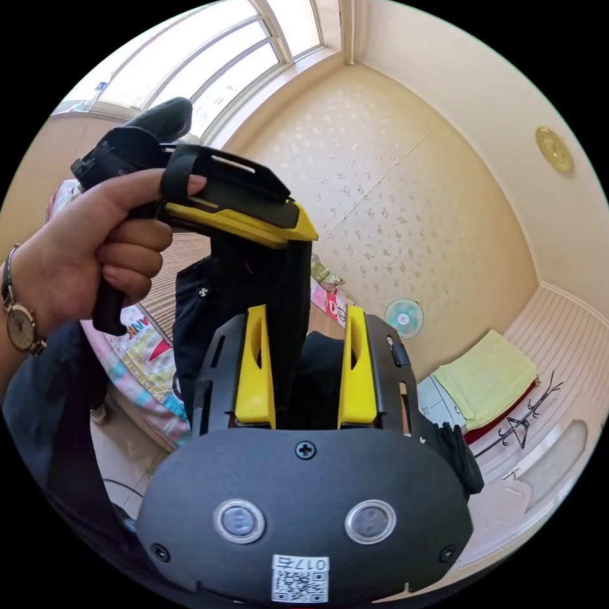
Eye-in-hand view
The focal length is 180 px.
<question>depth of the surface at x=387, y=170
Use a full sentence.</question>
<answer>The surface at x=387, y=170 appears at a camera distance of 6 ft.</answer>
<question>Does the surface at x=383, y=241 fall at a range of less than 10 ft from the camera?</question>
<answer>Yes</answer>
<question>the surface at x=415, y=184 further from lens than the surface at x=187, y=248</question>
<answer>Yes</answer>
<question>Camera distance of the surface at x=357, y=200? Use a full sentence.</question>
<answer>The range from the camera to the surface at x=357, y=200 is 6 ft.</answer>
<question>How far away from the viewer does the surface at x=327, y=239 sit? Use a full sentence.</question>
<answer>Looking through the camera, the surface at x=327, y=239 is about 7 ft away.</answer>
<question>For this image, determine the depth of the surface at x=358, y=169. Use a full sentence.</question>
<answer>The z-distance from the camera to the surface at x=358, y=169 is 6 ft.</answer>
<question>In three-dimensional space, how far apart are the surface at x=415, y=184 and the surface at x=327, y=239? Use a full sentence.</question>
<answer>As the crow flies, the surface at x=415, y=184 to the surface at x=327, y=239 is 4 ft.</answer>
